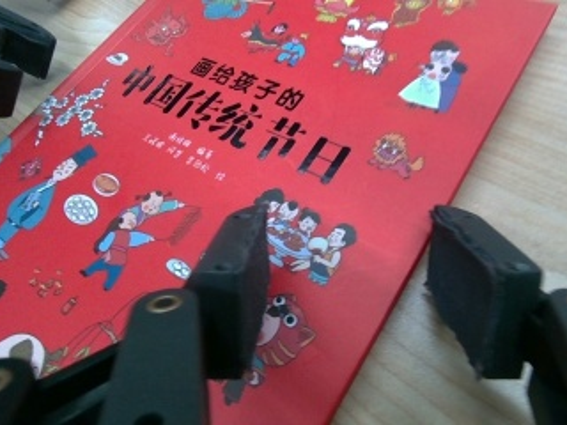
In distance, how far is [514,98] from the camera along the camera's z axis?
12.5cm

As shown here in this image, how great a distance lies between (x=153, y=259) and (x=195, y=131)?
0.174 ft

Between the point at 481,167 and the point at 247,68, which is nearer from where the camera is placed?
the point at 481,167

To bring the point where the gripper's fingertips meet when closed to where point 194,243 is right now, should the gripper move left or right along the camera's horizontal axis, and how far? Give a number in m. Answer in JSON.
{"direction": "left", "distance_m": 0.043}

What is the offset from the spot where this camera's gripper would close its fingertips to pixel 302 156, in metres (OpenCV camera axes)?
(-0.013, -0.025, 0.014)

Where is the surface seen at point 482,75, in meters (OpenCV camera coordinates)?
(0.061, -0.042, 0.113)

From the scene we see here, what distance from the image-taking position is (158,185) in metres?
0.128

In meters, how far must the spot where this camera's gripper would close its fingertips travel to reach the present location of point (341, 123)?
0.034

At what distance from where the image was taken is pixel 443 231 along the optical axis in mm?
80

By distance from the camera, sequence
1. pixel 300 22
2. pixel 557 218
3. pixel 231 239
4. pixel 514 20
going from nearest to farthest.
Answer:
pixel 231 239
pixel 557 218
pixel 514 20
pixel 300 22

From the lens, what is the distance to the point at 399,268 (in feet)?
0.296

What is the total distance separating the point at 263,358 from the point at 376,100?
81mm

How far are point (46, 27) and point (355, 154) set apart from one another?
0.731ft

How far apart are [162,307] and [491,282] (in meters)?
0.054

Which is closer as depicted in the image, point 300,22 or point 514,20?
point 514,20

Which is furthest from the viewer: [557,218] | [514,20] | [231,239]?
[514,20]

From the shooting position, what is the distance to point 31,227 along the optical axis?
145 mm

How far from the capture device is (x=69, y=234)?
13.9cm

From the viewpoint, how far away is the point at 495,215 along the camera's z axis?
109 mm

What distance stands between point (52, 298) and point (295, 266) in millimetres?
78

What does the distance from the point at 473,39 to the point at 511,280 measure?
0.102m

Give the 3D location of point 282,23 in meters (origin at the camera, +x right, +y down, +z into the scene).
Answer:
(0.000, -0.076, 0.155)

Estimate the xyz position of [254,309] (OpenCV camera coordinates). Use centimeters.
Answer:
(-0.5, 1.9, 7.6)

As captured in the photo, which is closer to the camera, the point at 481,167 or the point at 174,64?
the point at 481,167

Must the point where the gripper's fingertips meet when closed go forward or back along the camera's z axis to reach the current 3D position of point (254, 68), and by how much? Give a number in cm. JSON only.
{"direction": "forward", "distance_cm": 3.7}

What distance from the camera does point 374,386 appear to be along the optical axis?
0.325ft

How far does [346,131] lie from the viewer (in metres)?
0.114
